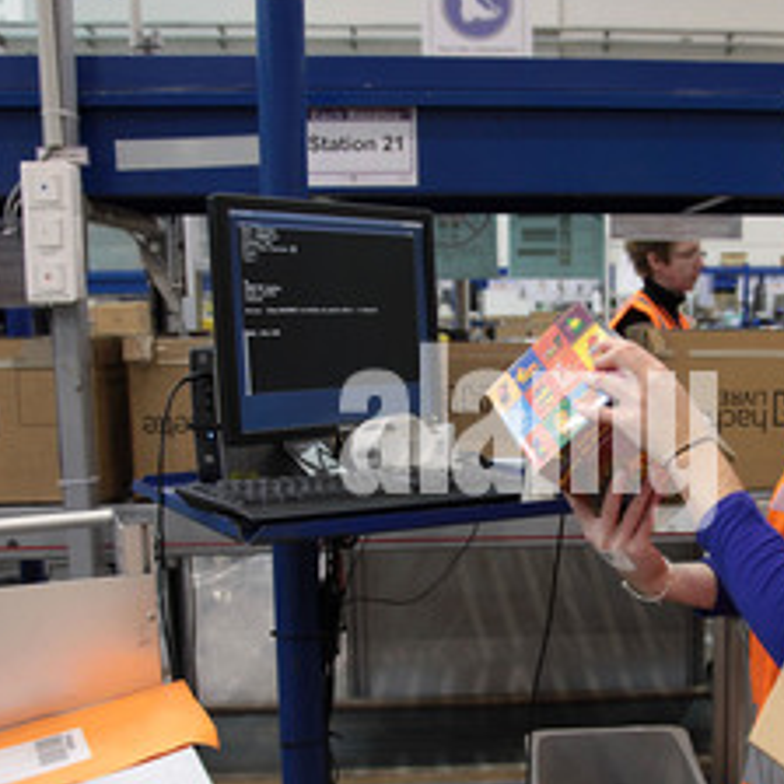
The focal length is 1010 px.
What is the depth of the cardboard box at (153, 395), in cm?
190.5
